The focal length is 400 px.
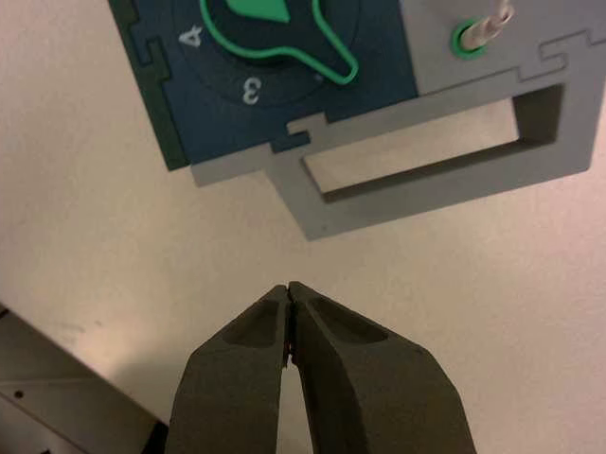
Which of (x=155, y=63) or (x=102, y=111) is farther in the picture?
(x=102, y=111)

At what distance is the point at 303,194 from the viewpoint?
6.74 inches

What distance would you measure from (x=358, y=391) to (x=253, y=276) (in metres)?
0.211

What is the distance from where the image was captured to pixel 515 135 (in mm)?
253

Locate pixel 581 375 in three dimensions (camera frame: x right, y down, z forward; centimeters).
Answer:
(19.0, 10.2, 29.3)

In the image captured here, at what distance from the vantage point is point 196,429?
68 millimetres

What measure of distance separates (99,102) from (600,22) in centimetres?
25.7

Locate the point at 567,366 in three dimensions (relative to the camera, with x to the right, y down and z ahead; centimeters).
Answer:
(18.0, 9.6, 29.1)

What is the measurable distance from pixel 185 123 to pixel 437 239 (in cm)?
18.1

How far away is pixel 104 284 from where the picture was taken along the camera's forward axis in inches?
11.12

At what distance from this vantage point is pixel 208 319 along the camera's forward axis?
28.8 centimetres

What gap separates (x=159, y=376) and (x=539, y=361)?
272 mm

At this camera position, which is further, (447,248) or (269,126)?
(447,248)

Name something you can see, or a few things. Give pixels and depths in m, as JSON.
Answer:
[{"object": "handle", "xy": [435, 181], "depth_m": 0.169}]

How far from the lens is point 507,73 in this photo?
15.6 cm

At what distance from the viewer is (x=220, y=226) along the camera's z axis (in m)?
0.271

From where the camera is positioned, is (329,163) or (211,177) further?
(329,163)

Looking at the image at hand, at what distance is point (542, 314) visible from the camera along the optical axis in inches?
11.11
